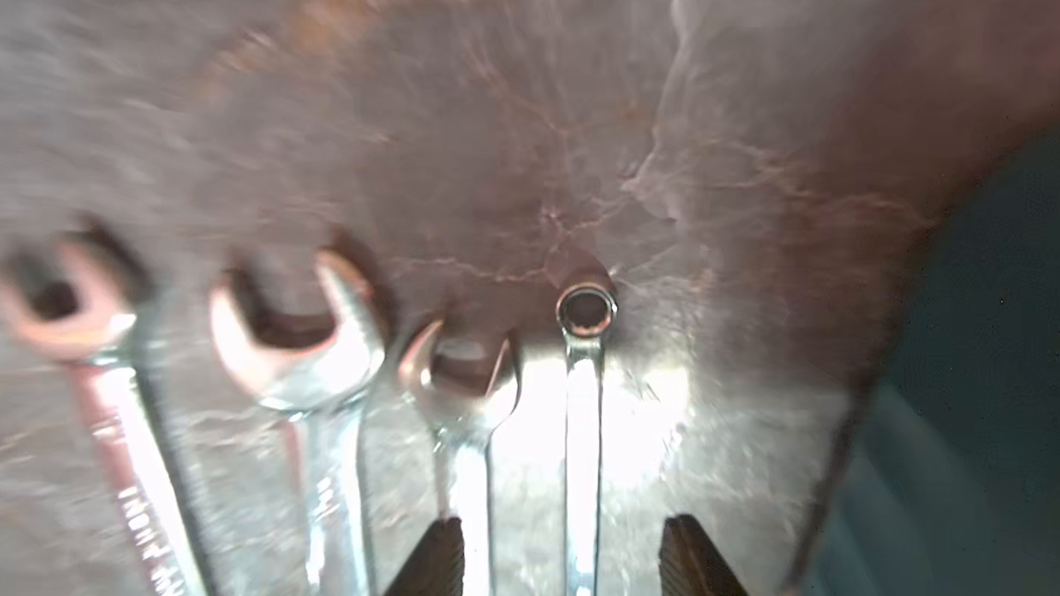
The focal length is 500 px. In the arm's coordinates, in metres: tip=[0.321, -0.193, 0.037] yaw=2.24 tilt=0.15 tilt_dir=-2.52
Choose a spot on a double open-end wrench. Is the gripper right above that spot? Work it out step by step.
Double open-end wrench: pixel (87, 339)
Where the gripper would land: (562, 447)
Error right in the picture ~ -0.099 m
Error up in the picture ~ 0.030 m
Picture right, in the arm's axes = (cos(yaw), sin(yaw)) = (cos(2.24), sin(2.24)) = (-0.620, 0.784)
Picture up, in the arm's axes = (-sin(yaw), cos(yaw)) = (-0.784, -0.620)
Move = error right * picture right + error up * picture up = -0.099 * (-0.620, 0.784) + 0.030 * (-0.784, -0.620) = (0.038, -0.096) m
New position = tip + move = (0.321, -0.193) + (0.038, -0.096) = (0.359, -0.289) m
Length of the move = sqrt(0.038**2 + (-0.096)**2) = 0.103 m
Lined up (within 0.02 m)? 0.103 >= 0.02, so no
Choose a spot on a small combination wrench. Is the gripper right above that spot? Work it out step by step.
Small combination wrench: pixel (585, 301)
Where the gripper would land: (562, 447)
Error right in the picture ~ 0.005 m
Error up in the picture ~ 0.035 m
Picture right, in the arm's axes = (cos(yaw), sin(yaw)) = (cos(2.24), sin(2.24)) = (-0.620, 0.784)
Picture up, in the arm's axes = (-sin(yaw), cos(yaw)) = (-0.784, -0.620)
Move = error right * picture right + error up * picture up = 0.005 * (-0.620, 0.784) + 0.035 * (-0.784, -0.620) = (-0.031, -0.018) m
New position = tip + move = (0.321, -0.193) + (-0.031, -0.018) = (0.290, -0.211) m
Length of the move = sqrt((-0.031)**2 + (-0.018)**2) = 0.036 m
Lined up (within 0.02 m)? 0.036 >= 0.02, so no
